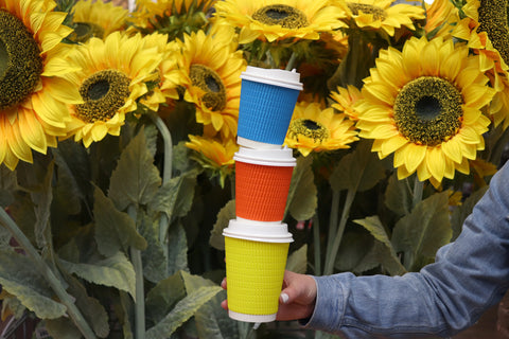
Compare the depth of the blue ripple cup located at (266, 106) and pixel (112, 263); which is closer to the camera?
the blue ripple cup located at (266, 106)
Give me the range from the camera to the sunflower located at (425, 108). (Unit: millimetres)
about 1557 mm
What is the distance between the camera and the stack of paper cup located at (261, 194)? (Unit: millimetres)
about 1257 mm
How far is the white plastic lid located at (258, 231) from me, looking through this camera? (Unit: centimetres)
about 125.8 cm
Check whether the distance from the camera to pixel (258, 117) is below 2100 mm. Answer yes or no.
yes
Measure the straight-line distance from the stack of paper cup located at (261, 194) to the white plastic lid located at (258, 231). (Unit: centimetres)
about 4.9 cm
